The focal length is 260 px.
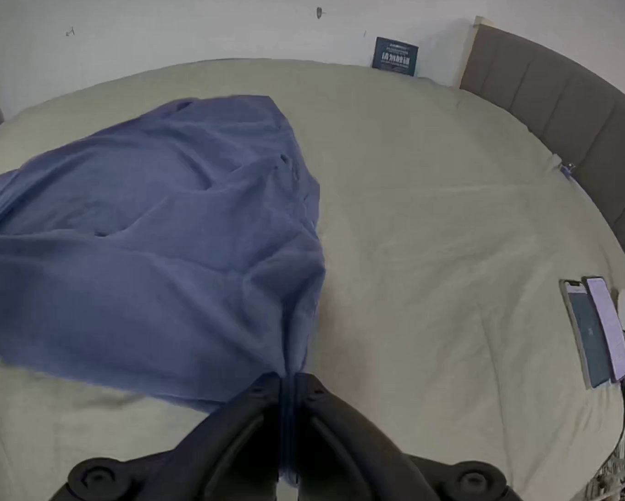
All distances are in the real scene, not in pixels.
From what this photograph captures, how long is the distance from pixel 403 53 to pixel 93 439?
1.237 meters

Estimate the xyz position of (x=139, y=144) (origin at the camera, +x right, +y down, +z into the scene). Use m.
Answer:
(-0.214, -0.137, 0.262)

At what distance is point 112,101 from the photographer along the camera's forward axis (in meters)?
0.438

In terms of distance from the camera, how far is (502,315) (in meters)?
0.198

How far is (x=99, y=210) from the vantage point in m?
0.203

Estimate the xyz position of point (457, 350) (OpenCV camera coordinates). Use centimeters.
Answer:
(11.6, 7.7, 17.6)

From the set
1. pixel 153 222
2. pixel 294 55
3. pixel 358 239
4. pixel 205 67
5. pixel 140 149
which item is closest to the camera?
pixel 153 222

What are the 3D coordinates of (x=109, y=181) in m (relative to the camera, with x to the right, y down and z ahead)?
(-0.226, -0.081, 0.227)

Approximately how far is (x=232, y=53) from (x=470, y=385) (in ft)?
3.518

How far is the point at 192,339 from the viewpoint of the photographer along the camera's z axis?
0.149 meters

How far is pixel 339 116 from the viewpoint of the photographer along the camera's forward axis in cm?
38.6

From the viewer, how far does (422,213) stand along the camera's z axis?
26.1cm

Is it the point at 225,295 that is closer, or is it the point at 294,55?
the point at 225,295

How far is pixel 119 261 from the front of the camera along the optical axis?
0.544ft

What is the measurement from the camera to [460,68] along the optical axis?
78.3 cm

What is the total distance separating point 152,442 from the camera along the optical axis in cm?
11.1

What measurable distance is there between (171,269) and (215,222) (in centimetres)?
5.4

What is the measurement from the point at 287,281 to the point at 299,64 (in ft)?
2.608

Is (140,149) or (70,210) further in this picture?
(140,149)

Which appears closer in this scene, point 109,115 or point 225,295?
point 225,295

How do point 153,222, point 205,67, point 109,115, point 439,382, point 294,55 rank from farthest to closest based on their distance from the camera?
1. point 294,55
2. point 205,67
3. point 109,115
4. point 153,222
5. point 439,382

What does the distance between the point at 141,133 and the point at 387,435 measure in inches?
16.16

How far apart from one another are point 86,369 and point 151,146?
0.256 meters
